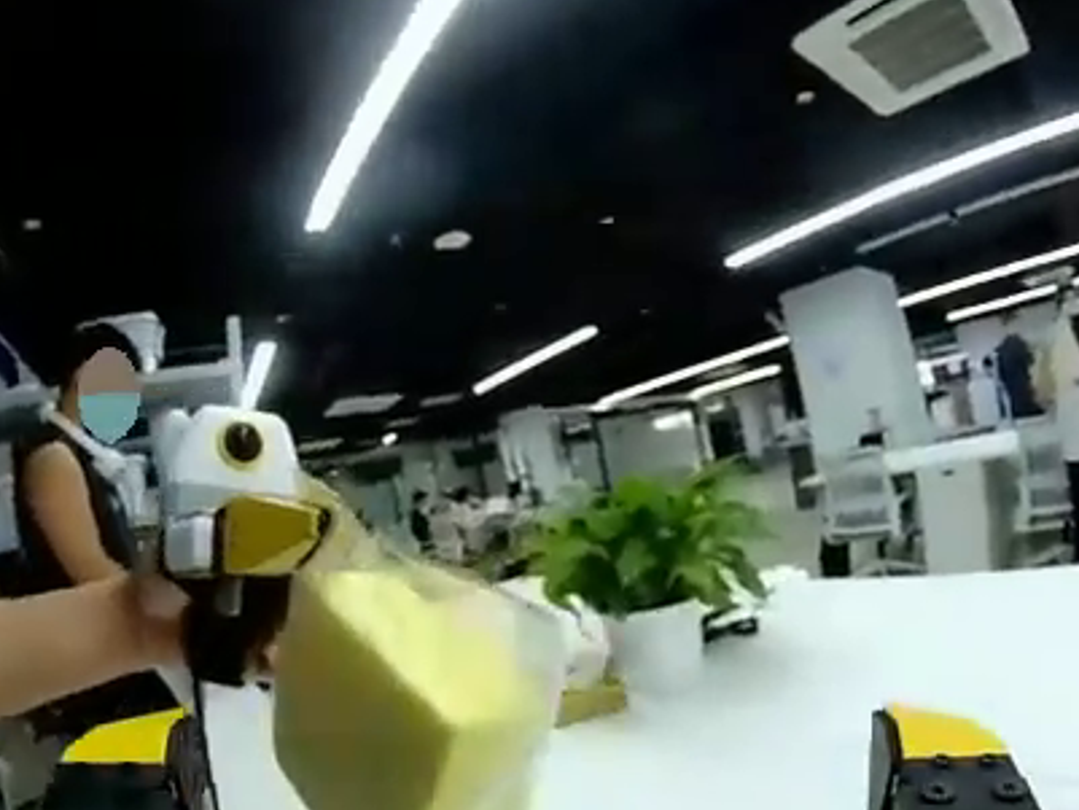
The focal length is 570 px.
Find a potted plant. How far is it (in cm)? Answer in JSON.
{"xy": [655, 550], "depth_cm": 74.6}
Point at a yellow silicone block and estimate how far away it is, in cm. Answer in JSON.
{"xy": [410, 717], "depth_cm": 11.4}
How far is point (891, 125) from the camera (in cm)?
236.5
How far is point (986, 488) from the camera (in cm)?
219.0
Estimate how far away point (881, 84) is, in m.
1.70
